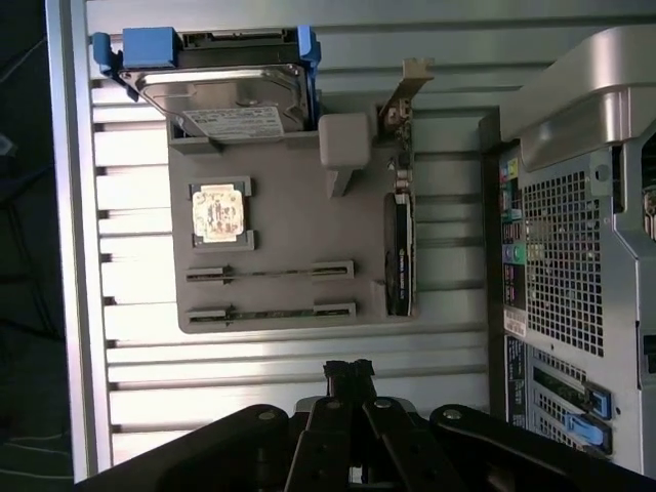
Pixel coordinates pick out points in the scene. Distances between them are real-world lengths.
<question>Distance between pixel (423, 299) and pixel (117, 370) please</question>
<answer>approximately 11.5 inches</answer>
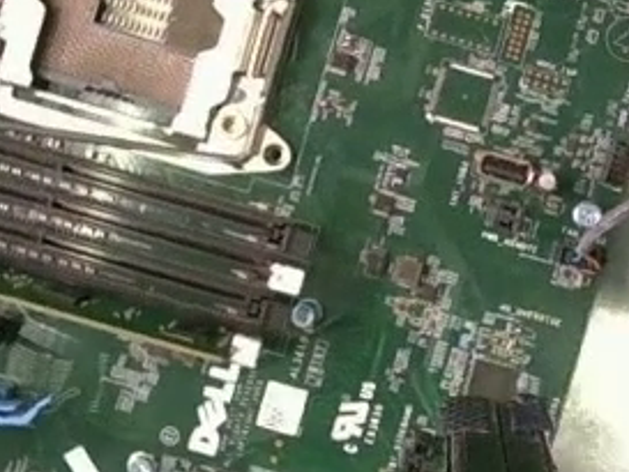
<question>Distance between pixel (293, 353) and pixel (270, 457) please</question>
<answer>approximately 1.2 inches</answer>
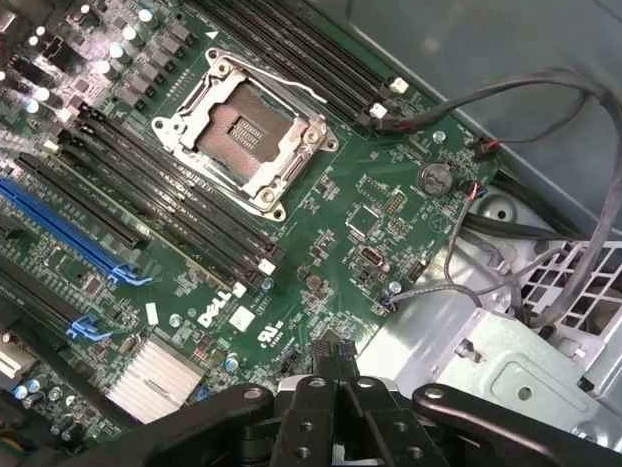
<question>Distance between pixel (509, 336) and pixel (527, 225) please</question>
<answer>approximately 4.9 inches</answer>
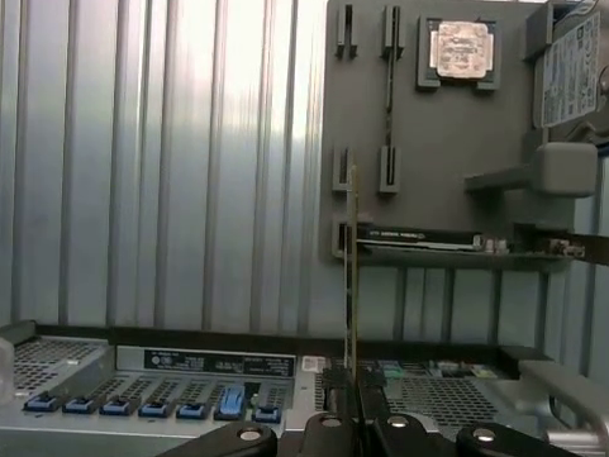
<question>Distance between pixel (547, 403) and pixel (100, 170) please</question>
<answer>approximately 14.6 inches</answer>
